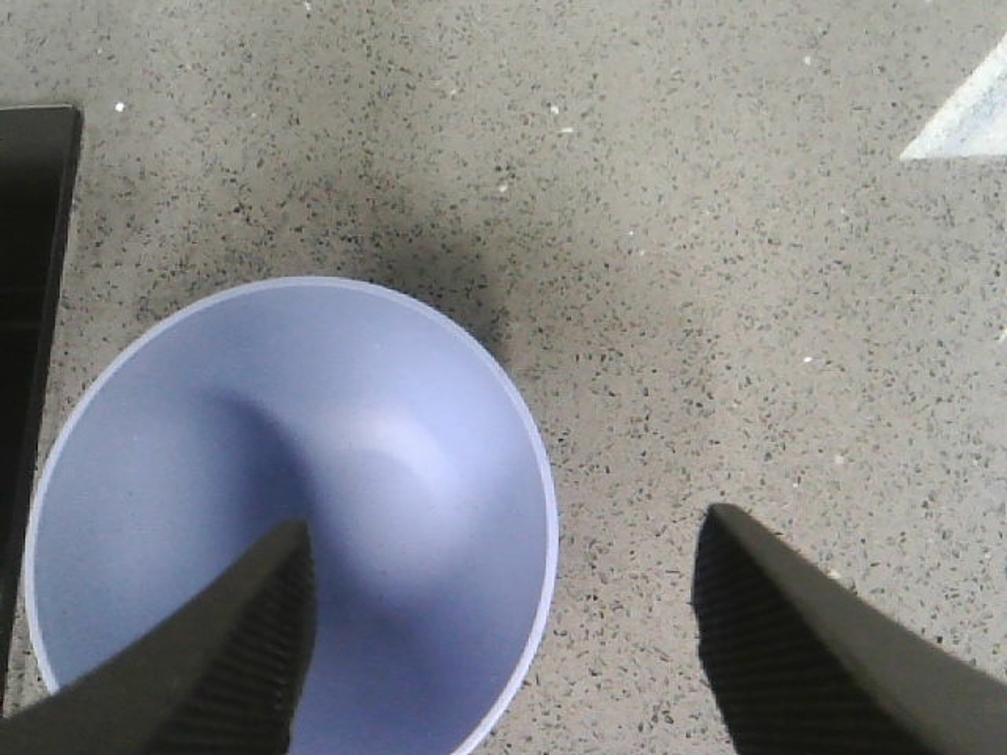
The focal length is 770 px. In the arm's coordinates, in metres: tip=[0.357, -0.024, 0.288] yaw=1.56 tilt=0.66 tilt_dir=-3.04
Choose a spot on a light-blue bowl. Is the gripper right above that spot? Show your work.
Light-blue bowl: pixel (331, 401)
Where the gripper would land: (544, 581)
Offset right in the image ≈ -0.076 m
Offset up in the image ≈ 0.064 m
Image right, in the arm's axes = (cos(yaw), sin(yaw)) = (cos(1.56), sin(1.56)) = (0.011, 1.000)
Image up, in the arm's axes = (-sin(yaw), cos(yaw)) = (-1.000, 0.011)
Move = offset right × image right + offset up × image up = -0.076 × (0.011, 1.000) + 0.064 × (-1.000, 0.011) = (-0.065, -0.075) m
Goal = tip + move = (0.357, -0.024) + (-0.065, -0.075) = (0.292, -0.099) m
Distance to move = √((-0.065)² + (-0.075)²) = 0.099 m
Lined up (within 0.02 m)? 0.099 ≥ 0.02, so no
